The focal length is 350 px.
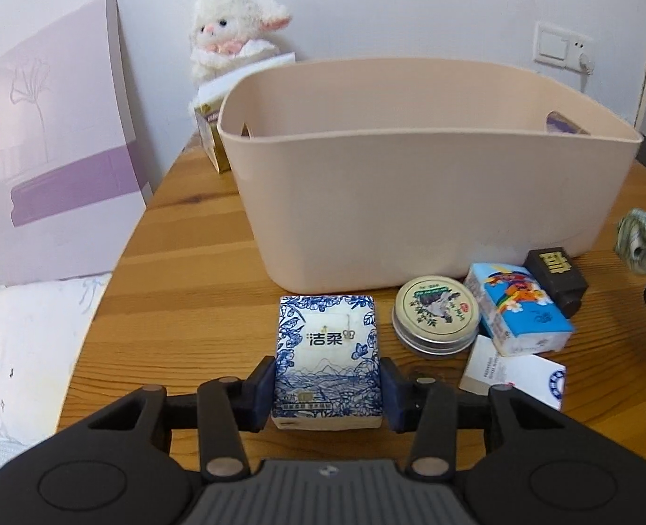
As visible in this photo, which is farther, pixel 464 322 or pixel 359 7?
pixel 359 7

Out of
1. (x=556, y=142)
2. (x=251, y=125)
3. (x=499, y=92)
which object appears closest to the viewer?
(x=556, y=142)

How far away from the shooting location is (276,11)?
42.2 cm

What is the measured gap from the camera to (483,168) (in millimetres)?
158

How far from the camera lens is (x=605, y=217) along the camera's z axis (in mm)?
200

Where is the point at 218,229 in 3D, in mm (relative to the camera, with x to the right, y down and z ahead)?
(-94, -31, 308)

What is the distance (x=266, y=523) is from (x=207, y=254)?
10.20 inches

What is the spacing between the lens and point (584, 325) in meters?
0.194

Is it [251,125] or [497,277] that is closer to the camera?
[497,277]

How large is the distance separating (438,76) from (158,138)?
0.541 metres

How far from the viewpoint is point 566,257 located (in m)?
0.202

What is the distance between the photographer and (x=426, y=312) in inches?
7.61

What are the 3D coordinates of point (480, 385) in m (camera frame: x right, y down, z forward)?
(0.083, 0.064, 0.163)

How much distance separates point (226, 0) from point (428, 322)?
0.506m

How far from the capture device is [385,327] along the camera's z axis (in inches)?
8.31

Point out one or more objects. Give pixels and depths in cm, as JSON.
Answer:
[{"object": "wooden table", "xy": [178, 265], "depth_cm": 27.7}, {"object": "beige plastic bin", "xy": [422, 199], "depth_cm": 17.2}, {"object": "blue-and-white floral tissue pack", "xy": [327, 360], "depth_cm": 14.4}]

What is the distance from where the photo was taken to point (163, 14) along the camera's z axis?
457 millimetres

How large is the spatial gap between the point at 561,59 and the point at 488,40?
0.606 feet
